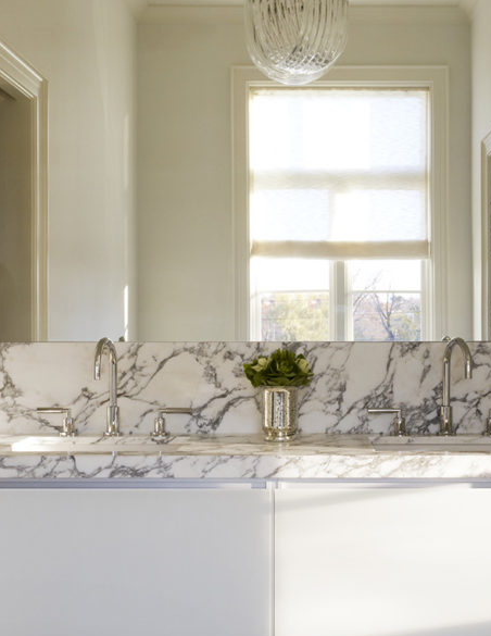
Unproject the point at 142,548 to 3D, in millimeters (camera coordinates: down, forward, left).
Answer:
(532, 2376, 237)

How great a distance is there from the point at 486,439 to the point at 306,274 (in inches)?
26.3

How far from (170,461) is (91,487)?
0.19 meters

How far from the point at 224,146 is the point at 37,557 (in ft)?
4.04

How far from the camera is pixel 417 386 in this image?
286cm

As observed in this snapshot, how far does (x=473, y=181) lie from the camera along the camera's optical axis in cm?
286

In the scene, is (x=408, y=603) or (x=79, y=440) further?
(x=79, y=440)

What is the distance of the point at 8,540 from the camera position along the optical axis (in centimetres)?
239

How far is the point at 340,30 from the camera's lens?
2880 millimetres

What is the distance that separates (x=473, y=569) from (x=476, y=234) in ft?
3.17

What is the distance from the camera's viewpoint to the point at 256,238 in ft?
9.49

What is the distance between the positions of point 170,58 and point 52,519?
133 centimetres

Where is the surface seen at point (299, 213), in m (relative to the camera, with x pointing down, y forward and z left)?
(-0.29, 2.90, -0.15)

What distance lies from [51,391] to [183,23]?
1096 mm

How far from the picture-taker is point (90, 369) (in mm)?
2901

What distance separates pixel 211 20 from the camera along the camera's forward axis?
2.89 metres

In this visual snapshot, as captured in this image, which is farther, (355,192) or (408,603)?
(355,192)

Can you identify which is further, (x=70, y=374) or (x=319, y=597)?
(x=70, y=374)

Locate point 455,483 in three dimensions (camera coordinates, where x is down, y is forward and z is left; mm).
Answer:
(381, 2359, -486)

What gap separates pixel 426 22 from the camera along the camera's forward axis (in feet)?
9.37

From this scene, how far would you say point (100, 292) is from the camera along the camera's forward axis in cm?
289
